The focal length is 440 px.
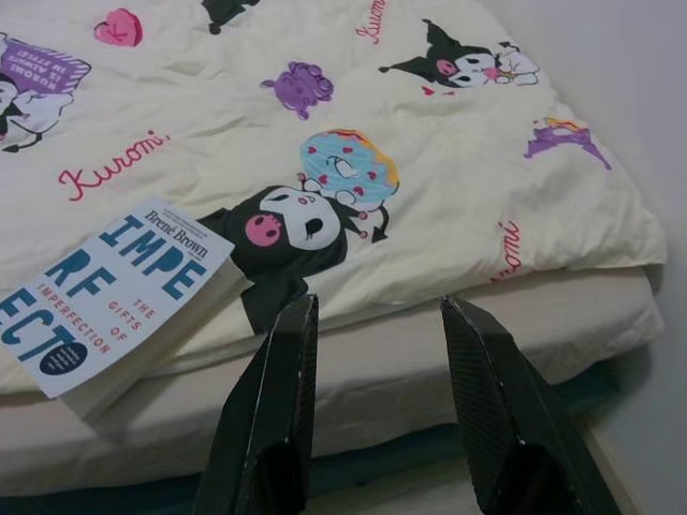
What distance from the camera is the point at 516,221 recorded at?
0.547 meters

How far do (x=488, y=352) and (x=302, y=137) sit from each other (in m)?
0.541

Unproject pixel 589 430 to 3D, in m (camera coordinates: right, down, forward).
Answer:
(0.451, 0.320, 0.815)

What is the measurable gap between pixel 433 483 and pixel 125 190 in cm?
69.1

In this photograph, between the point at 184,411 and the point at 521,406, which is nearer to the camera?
the point at 521,406

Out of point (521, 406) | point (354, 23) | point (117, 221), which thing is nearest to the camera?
point (521, 406)

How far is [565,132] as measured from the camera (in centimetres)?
63.7

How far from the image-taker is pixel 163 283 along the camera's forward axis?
413mm

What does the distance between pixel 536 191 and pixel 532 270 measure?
0.361ft

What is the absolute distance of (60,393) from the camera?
340 mm

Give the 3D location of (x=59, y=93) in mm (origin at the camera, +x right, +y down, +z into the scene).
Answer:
(-370, -212, 571)

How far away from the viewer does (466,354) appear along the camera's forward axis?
3.75 inches

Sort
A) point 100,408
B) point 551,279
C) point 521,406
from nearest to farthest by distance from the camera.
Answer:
point 521,406 < point 100,408 < point 551,279

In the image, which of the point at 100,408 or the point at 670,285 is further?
the point at 670,285

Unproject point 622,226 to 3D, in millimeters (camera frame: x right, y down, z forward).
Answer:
(362, -39, 576)

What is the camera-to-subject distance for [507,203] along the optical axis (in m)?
0.557

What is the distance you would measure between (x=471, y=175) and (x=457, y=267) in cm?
14.8

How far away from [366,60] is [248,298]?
47.2 cm

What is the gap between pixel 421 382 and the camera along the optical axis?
1.576ft

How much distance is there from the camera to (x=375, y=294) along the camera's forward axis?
0.469m

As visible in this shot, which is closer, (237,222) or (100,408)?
(100,408)

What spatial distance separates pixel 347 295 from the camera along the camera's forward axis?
0.464m

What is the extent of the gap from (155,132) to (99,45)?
0.664ft
